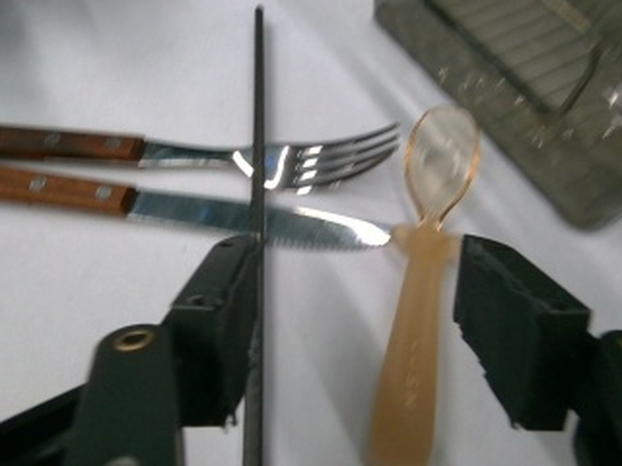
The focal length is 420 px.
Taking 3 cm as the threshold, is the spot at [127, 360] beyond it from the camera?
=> yes
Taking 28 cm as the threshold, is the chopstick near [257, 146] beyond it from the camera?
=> no
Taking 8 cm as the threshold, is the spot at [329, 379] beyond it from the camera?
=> yes
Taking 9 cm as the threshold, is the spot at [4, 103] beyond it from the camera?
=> yes
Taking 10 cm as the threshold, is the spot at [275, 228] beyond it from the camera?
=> yes
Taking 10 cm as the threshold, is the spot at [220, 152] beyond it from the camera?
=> yes
